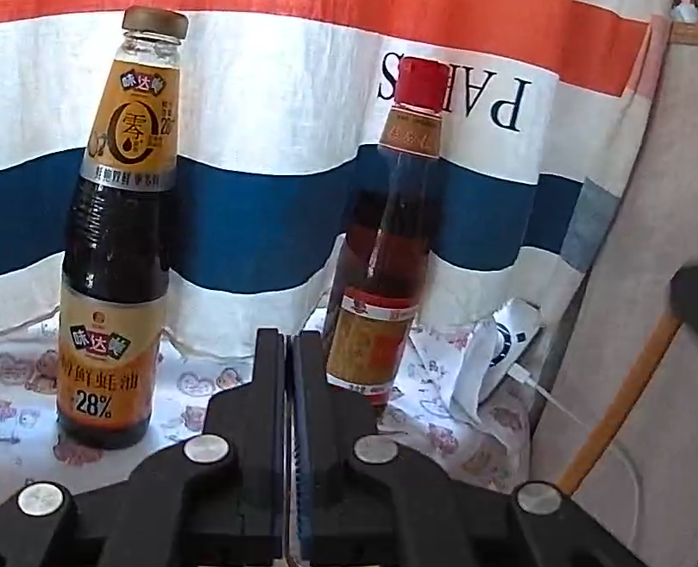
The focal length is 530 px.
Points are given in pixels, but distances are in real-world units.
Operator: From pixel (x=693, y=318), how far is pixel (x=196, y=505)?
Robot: I'd say 13.9 cm.
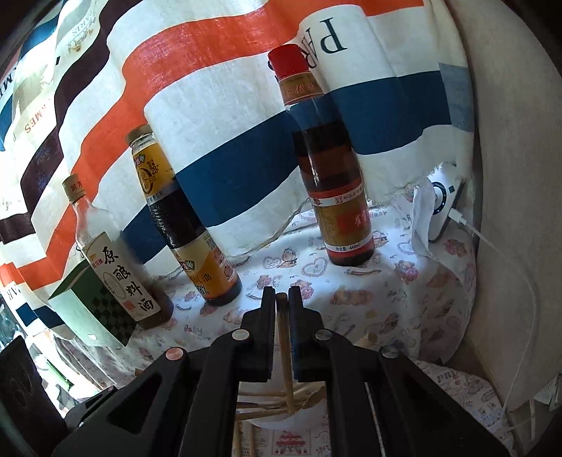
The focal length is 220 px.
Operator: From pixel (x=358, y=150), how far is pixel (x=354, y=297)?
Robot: I'd say 15.5 cm.
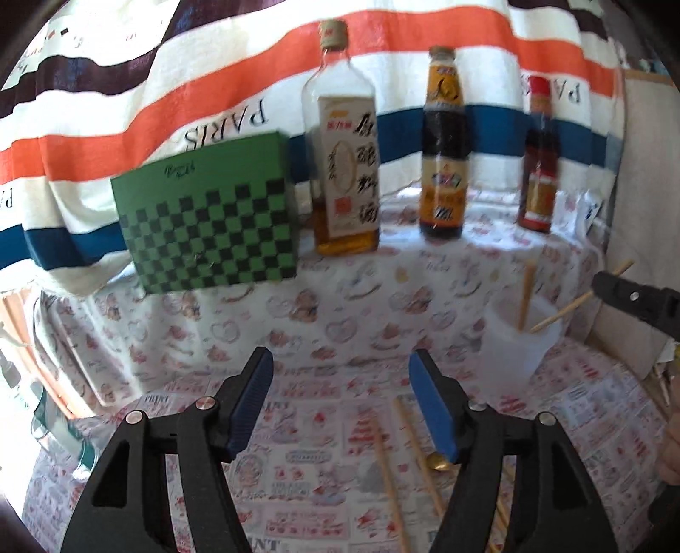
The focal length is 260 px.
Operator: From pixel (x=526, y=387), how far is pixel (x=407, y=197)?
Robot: I'd say 31.2 cm.
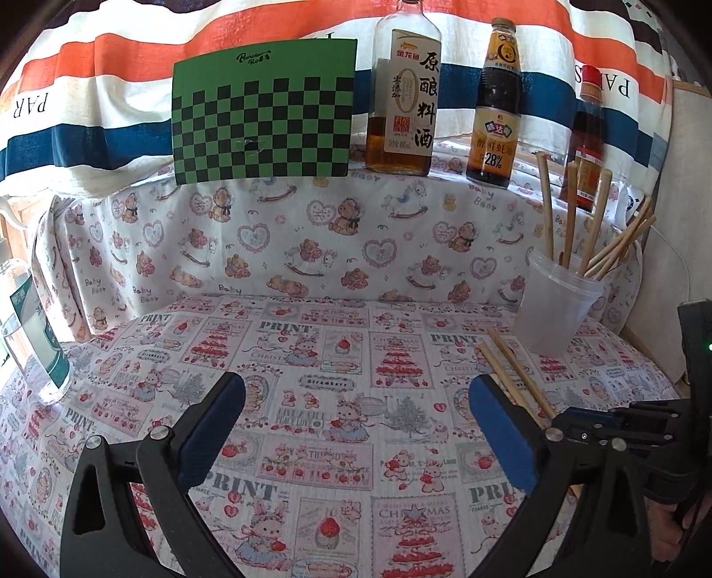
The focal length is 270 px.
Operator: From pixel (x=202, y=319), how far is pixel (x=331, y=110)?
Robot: I'd say 24.9 cm.
